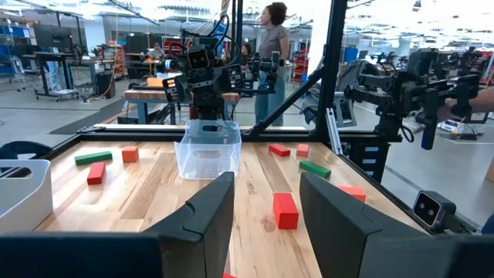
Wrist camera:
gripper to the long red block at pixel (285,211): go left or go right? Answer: Right.
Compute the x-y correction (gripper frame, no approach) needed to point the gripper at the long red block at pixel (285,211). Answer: Right: 46 millimetres, down: 175 millimetres.
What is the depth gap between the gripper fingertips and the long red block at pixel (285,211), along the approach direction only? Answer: Approx. 225 millimetres.
